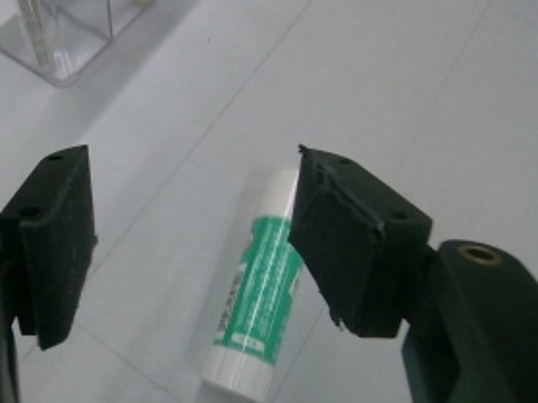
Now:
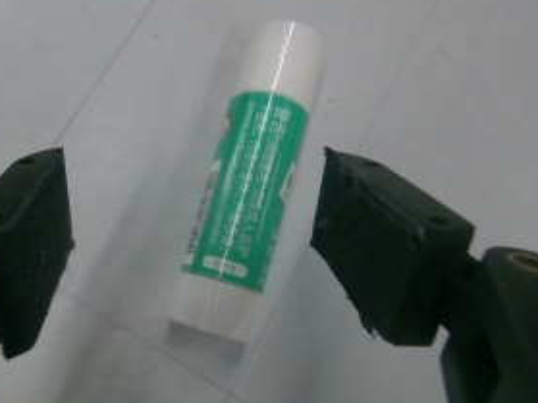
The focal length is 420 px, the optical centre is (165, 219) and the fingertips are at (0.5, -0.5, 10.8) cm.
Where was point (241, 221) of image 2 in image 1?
[260, 309]
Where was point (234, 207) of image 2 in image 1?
[255, 298]
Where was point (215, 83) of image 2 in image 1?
[241, 205]
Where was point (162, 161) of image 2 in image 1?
[200, 260]
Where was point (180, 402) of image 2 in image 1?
out of view
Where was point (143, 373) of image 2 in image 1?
out of view
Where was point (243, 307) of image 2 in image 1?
[261, 375]
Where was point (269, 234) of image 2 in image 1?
[280, 320]
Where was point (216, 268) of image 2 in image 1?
[242, 343]
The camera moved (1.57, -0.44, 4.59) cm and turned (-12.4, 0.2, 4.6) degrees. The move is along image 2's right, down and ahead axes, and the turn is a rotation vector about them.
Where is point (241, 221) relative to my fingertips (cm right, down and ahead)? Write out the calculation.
Same point in image 1: (260, 309)
Lens distortion: small
With the camera's turn undone = (260, 309) rotated by (12.4, -0.2, -4.6) degrees = (260, 209)
Parallax in x = 260 - 241 = 19 px
Pixels from centre = 260 - 165 = 95 px
Depth = (focal length * move right - pixels from centre * move ahead) / parallax = (420 * 1.57 - 95 * 4.59) / 19 = (659.4 - 436.05) / 19 = 223.35 / 19 = 11.8 cm
Right of the camera = (x - centre x) * depth / focal length = (241 - 165) * 11.8 / 420 = 2.1 cm
Down from the camera = (y - centre y) * depth / focal length = (221 - 219) * 11.8 / 420 = 0.1 cm
Offset = (right, down, depth) - fingertips = (2.1, 0.1, 11.8) - (0.5, -0.5, 10.8) = (1.6, 0.6, 1.0) cm
Between the fingers? maybe
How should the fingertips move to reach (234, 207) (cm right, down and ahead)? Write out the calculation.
Same point in image 1: (255, 298)
Lens distortion: small
With the camera's turn undone = (255, 298) rotated by (12.4, -0.2, -4.6) degrees = (254, 199)
Parallax in x = 254 - 234 = 20 px
Pixels from centre = 254 - 165 = 89 px
Depth = (focal length * move right - pixels from centre * move ahead) / parallax = (420 * 1.57 - 89 * 4.59) / 20 = (659.4 - 408.51) / 20 = 250.89 / 20 = 12.5 cm
Right of the camera = (x - centre x) * depth / focal length = (234 - 165) * 12.5 / 420 = 2.1 cm
Down from the camera = (y - centre y) * depth / focal length = (207 - 219) * 12.5 / 420 = -0.4 cm
Offset = (right, down, depth) - fingertips = (2.1, -0.4, 12.5) - (0.5, -0.5, 10.8) = (1.6, 0.1, 1.7) cm
Between the fingers? no
